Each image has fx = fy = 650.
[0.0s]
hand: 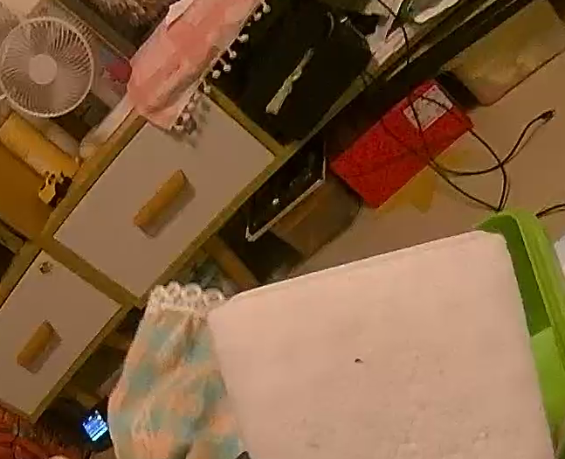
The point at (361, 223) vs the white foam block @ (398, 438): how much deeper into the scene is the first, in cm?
99.3
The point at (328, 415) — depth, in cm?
12.4
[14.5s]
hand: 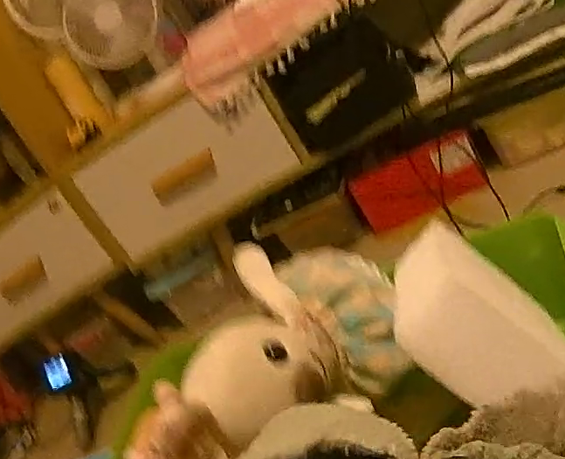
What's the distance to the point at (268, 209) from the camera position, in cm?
115.8
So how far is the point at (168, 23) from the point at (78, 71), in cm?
19.9
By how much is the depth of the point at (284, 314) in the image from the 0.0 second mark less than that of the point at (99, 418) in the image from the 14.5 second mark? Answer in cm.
106.8
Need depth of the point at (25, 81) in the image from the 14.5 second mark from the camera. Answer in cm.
112.2
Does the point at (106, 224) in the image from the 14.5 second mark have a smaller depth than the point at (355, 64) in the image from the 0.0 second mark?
nope
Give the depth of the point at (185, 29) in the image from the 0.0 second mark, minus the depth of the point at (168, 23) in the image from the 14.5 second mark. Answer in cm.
-25.2
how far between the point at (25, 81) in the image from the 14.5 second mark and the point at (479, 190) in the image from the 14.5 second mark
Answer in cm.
84.3
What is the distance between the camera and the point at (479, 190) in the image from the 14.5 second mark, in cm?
107.7
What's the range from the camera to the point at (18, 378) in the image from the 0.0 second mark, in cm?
120.1
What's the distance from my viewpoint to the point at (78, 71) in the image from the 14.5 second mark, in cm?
119.1
